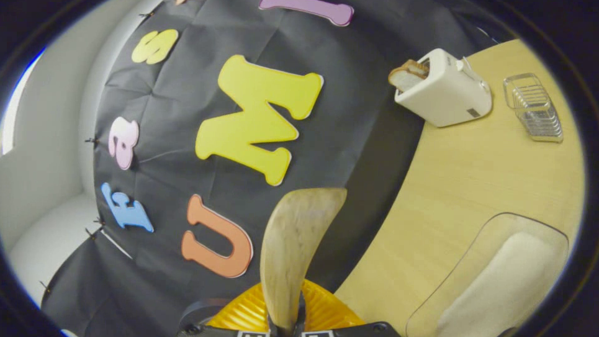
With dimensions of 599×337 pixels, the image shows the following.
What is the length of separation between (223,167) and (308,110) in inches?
12.25

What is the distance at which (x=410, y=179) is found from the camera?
0.567 m

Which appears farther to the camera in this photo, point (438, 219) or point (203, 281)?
point (203, 281)

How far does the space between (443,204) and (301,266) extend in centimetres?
45.1

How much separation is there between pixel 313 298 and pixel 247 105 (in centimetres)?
55.6

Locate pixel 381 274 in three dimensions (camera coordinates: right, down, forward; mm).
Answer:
(235, 311, 455)

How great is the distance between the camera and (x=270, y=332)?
62 millimetres

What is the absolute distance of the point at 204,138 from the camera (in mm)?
575

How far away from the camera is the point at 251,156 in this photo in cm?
57.7

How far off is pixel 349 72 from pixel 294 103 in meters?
0.189

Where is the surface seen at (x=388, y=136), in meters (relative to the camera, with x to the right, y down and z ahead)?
(0.256, -0.113, 0.551)

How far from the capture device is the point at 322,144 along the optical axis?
55.7 cm

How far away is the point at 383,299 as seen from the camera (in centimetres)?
37.5

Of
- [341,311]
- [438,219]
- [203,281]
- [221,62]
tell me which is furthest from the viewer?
[203,281]

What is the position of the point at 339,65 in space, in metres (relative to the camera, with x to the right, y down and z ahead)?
(0.118, -0.334, 0.502)

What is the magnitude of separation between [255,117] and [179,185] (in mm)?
377

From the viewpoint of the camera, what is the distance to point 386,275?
0.434 m

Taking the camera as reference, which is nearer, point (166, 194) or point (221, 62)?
point (221, 62)

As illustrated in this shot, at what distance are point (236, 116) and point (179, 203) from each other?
1.310 feet

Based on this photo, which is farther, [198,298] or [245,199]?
[198,298]

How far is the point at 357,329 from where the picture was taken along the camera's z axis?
0.188 feet

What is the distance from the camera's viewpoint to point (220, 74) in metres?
0.527

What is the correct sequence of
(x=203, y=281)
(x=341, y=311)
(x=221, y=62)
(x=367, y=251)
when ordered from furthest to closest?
(x=203, y=281), (x=367, y=251), (x=221, y=62), (x=341, y=311)
